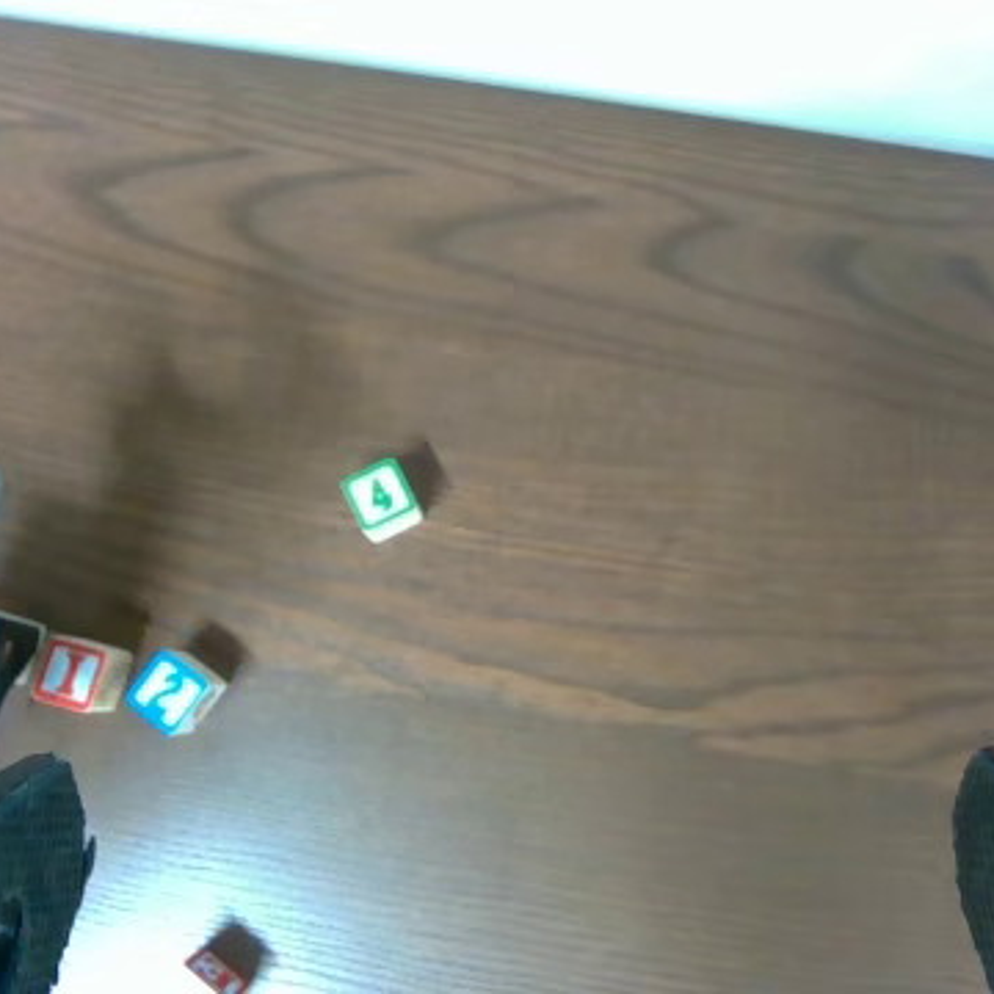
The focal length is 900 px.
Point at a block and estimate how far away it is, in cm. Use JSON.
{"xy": [81, 666], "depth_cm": 42.6}
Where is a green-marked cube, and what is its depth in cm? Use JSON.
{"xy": [382, 495], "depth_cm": 44.2}
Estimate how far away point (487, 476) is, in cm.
47.5
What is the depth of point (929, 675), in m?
0.450
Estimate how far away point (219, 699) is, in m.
0.452
